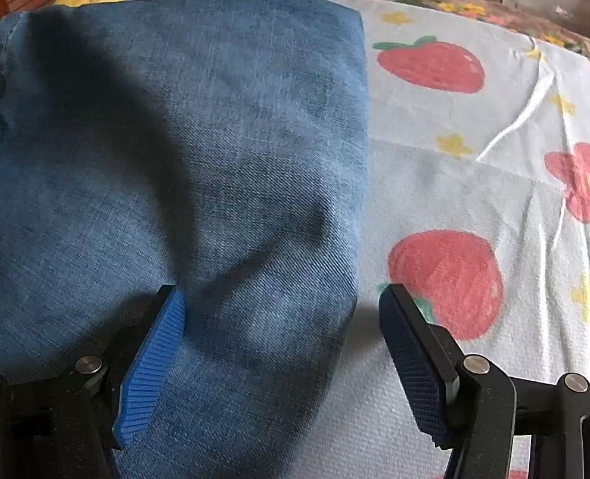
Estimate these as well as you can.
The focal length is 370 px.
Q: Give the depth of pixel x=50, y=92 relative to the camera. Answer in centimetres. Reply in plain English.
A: It's roughly 15.7 cm from the lens.
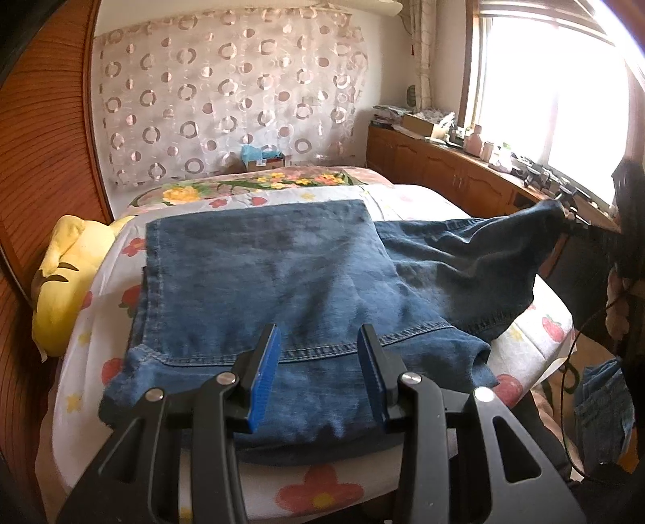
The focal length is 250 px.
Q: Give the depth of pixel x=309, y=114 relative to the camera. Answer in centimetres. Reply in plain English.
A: It's roughly 180.5 cm from the lens.
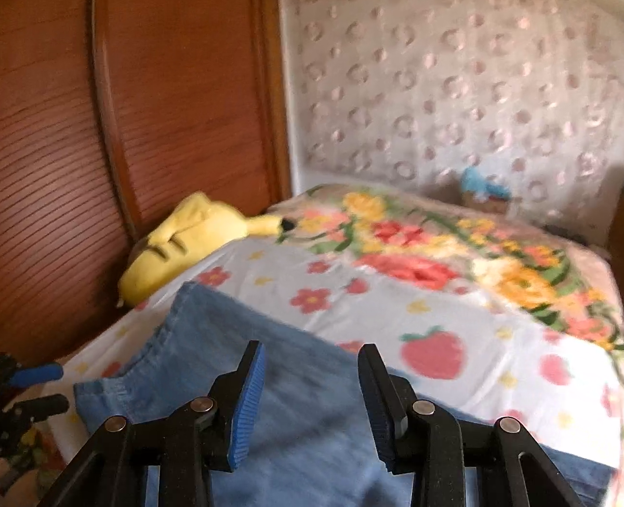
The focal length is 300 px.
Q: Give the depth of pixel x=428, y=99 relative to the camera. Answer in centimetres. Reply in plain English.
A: It's roughly 160.6 cm from the lens.
